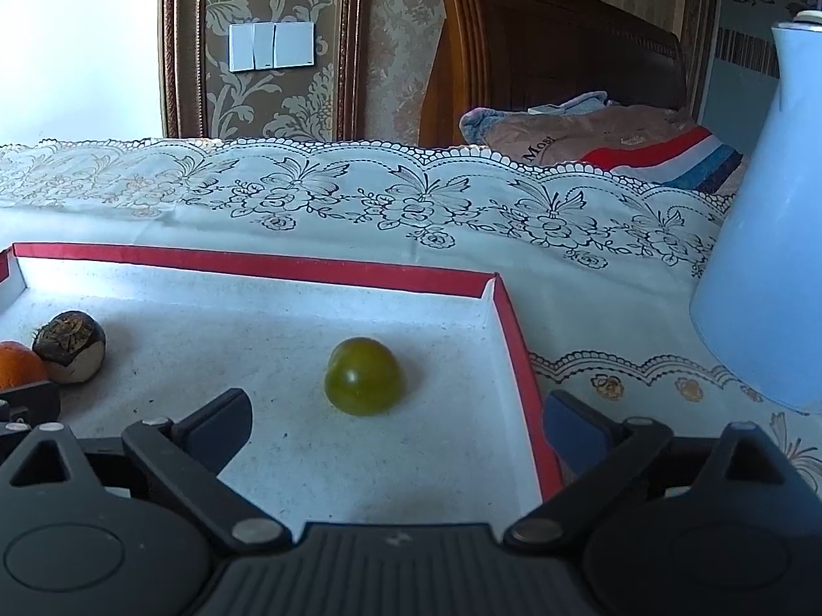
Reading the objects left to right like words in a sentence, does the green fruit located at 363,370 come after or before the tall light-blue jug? Before
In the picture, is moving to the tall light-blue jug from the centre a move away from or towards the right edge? Towards
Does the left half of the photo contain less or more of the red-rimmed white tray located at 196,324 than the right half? More
